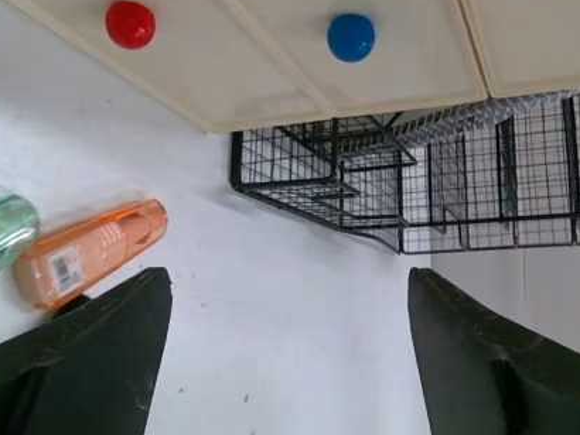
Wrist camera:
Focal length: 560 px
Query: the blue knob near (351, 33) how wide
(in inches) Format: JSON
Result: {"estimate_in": 0.7}
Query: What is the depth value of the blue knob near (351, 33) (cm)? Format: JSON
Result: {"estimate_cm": 21.3}
